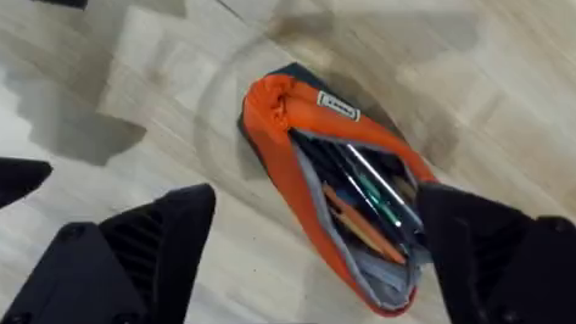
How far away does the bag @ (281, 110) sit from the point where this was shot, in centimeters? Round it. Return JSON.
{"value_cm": 31}
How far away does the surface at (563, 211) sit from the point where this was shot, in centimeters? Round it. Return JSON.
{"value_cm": 43}
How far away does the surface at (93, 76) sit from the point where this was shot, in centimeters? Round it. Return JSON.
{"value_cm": 39}
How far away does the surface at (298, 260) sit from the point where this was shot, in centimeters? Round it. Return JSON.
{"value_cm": 44}
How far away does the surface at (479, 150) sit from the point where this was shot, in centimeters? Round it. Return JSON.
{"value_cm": 41}
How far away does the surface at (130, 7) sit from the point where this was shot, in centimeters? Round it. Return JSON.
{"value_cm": 37}
